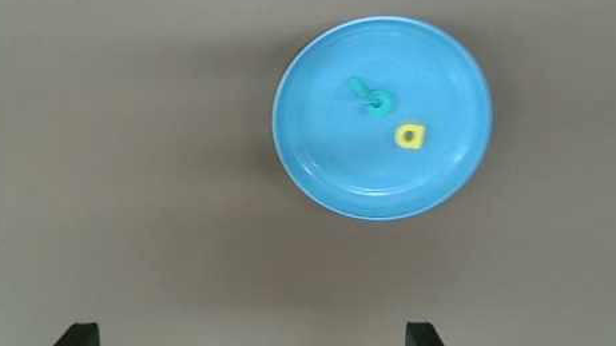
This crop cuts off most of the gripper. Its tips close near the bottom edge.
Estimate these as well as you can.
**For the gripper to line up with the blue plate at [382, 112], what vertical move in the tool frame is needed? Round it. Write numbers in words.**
Up: six centimetres.

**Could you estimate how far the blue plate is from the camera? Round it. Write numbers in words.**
Forty-eight centimetres.

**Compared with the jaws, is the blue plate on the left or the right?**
Right.

